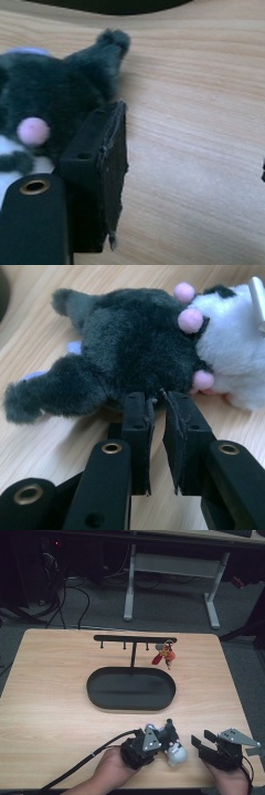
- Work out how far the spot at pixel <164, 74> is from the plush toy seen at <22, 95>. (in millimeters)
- 85 mm.
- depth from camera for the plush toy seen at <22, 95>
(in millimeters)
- 130 mm.
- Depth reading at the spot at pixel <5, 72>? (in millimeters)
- 135 mm.
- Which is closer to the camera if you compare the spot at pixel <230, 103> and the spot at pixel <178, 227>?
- The spot at pixel <178, 227>.
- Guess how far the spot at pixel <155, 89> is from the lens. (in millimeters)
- 182 mm.
